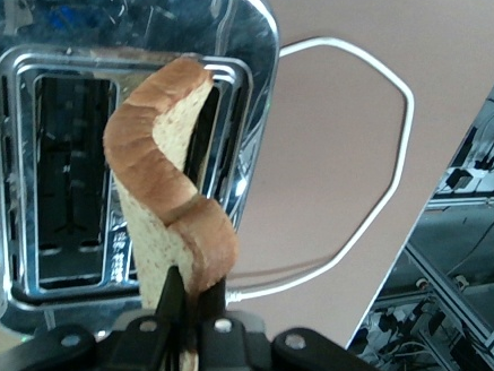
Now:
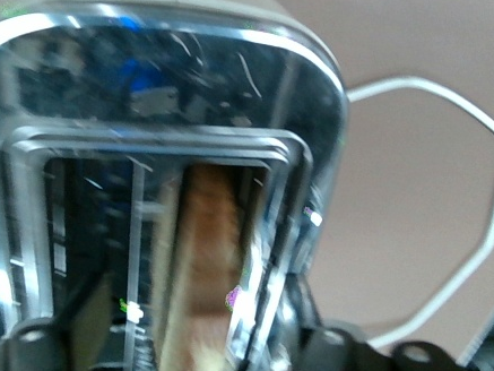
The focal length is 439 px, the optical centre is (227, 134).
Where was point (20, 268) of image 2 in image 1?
[12, 182]
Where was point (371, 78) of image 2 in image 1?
[295, 37]
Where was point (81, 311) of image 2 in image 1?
on the gripper
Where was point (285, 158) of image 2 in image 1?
[232, 81]
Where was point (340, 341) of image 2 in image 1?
on the gripper
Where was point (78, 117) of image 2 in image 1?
[68, 43]
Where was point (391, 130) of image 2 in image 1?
[313, 84]
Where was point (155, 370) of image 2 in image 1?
[125, 277]
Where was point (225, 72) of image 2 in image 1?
[186, 8]
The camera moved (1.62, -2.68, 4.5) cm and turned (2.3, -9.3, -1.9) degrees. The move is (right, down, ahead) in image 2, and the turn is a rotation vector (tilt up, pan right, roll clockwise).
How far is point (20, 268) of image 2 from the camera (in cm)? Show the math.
Same point in image 1: (12, 182)
Lens distortion: small
Corrected for the turn = (12, 182) rotated by (-2.3, 9.3, 1.9) degrees = (92, 191)
Disparity in y = 191 − 268 = -77 px
Pixels from centre = 191 − 134 = 57 px
Depth = (focal length × move down − pixels from centre × move ahead) ÷ disparity = (439 × (-2.68) − 57 × 4.5) ÷ (-77) = (-1176.52 − 256.5) ÷ (-77) = -1433.02 ÷ (-77) = 18.6 cm
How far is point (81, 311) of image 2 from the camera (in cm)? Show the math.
Same point in image 1: it moves with the camera, so can't triangulate
Estimated depth ≈ 12.7 cm
